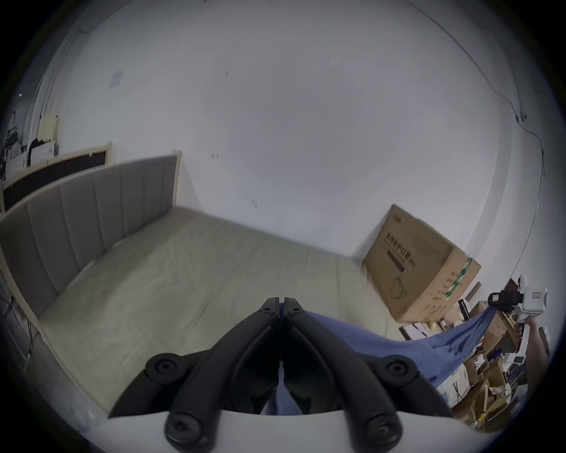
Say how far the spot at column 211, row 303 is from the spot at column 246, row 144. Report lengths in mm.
883
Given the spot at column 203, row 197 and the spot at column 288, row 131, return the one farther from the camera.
spot at column 203, row 197
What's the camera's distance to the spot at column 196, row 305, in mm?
490
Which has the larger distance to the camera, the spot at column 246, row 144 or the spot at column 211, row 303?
spot at column 246, row 144
